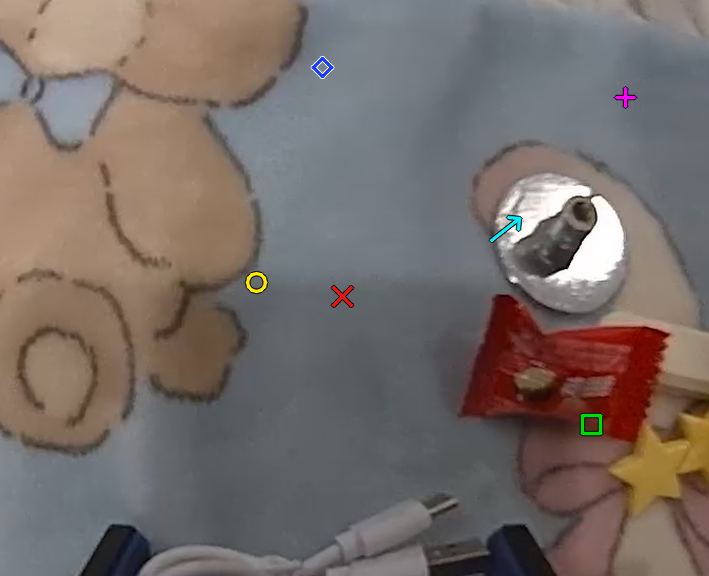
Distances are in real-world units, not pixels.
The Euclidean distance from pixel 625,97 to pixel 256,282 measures 12.4 cm.
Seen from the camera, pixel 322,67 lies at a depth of 15.7 cm.
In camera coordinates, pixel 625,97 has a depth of 17.8 cm.
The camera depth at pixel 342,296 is 14.5 cm.
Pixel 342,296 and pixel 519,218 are 5.1 cm apart.
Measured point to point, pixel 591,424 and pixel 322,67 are 10.9 cm apart.
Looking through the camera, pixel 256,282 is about 14.2 cm away.
